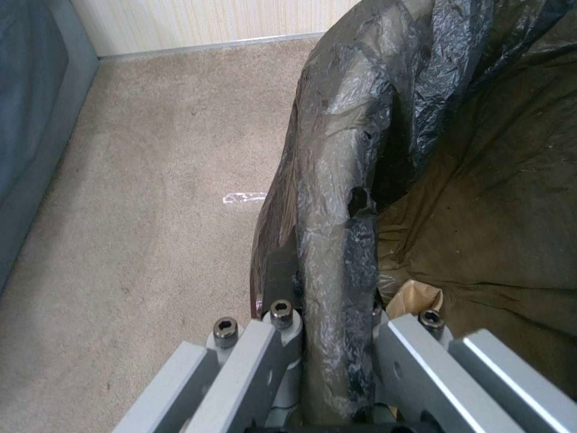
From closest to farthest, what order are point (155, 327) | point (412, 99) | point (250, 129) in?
point (412, 99) < point (155, 327) < point (250, 129)

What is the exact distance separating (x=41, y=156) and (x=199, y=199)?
0.345 metres

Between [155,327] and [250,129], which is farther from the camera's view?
[250,129]

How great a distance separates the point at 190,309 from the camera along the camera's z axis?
538 mm

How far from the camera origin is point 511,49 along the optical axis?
12.3 centimetres

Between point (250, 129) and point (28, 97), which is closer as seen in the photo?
point (28, 97)

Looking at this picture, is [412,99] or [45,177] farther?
[45,177]

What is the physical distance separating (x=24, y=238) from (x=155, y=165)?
27.8 cm

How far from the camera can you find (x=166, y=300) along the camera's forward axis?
54.9 centimetres

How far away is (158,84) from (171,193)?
0.994ft

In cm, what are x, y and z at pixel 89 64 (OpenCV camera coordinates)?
(-54.9, -32.5, 81.9)

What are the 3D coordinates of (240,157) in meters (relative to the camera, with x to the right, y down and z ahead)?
(-0.109, -0.109, 0.693)

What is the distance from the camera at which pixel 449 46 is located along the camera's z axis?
114 millimetres

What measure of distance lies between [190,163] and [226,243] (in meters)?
0.199

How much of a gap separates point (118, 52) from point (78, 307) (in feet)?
1.999

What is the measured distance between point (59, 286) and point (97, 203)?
0.492ft

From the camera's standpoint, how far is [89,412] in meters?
0.465

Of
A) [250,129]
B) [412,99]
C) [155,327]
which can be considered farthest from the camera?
[250,129]

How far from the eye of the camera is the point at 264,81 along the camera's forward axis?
80.0 centimetres

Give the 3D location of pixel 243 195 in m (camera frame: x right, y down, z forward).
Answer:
(-0.095, -0.039, 0.647)

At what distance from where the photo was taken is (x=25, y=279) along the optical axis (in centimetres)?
56.7

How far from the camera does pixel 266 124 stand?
2.406 ft

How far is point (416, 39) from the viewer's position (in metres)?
0.115
